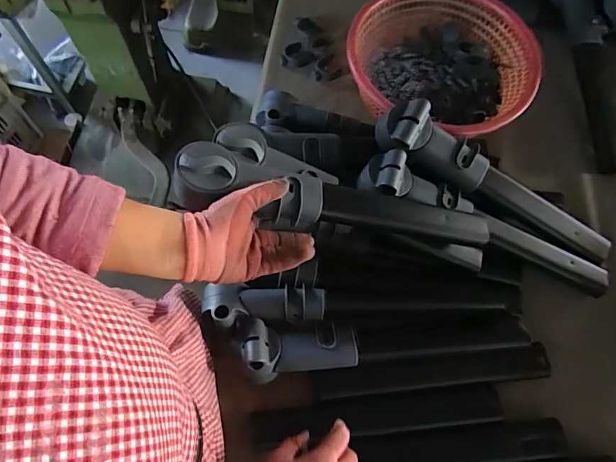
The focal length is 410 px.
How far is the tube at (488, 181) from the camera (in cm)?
59.5
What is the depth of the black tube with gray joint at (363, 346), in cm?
53.7
